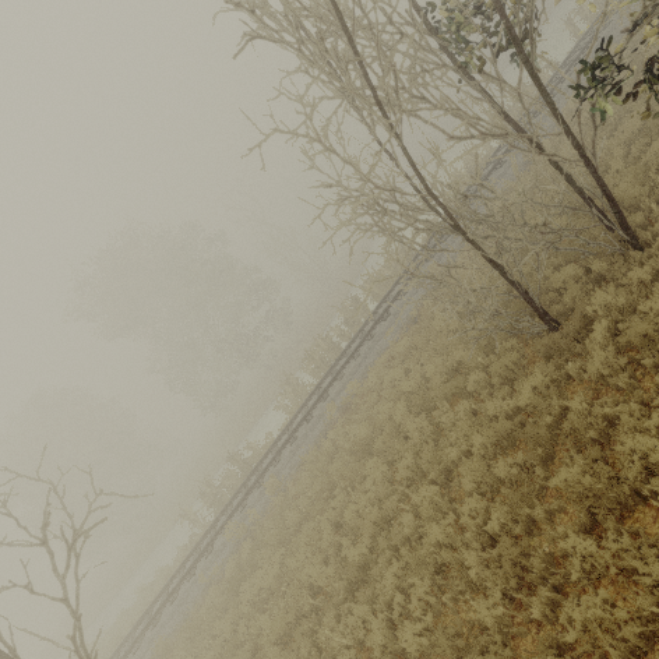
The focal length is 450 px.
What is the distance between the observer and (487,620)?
511 cm

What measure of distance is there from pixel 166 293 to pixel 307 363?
814 inches

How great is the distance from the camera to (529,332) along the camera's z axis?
814cm

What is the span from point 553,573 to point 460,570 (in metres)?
1.72

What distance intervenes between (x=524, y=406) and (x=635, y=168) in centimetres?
539

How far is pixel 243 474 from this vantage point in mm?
21163

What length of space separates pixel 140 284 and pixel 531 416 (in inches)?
1284

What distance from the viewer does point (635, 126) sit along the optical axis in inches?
409

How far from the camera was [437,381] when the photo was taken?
10.7 m

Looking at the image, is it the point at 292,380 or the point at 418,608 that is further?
the point at 292,380

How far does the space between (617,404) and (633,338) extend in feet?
3.02

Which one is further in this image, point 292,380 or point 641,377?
point 292,380

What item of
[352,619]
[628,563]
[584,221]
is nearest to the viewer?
[628,563]

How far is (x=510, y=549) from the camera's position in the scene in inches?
212

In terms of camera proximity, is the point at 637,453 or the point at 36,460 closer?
the point at 637,453

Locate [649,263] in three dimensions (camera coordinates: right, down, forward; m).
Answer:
(5.16, -1.06, 6.90)

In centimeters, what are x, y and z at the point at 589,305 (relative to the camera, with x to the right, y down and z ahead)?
(442, -41, 731)

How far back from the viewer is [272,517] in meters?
14.4

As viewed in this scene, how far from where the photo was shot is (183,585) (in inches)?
650

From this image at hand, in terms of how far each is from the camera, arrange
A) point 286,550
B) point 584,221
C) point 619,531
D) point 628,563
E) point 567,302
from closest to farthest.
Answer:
point 628,563, point 619,531, point 567,302, point 584,221, point 286,550
